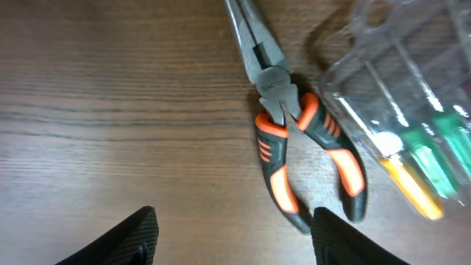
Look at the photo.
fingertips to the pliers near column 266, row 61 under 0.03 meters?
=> no
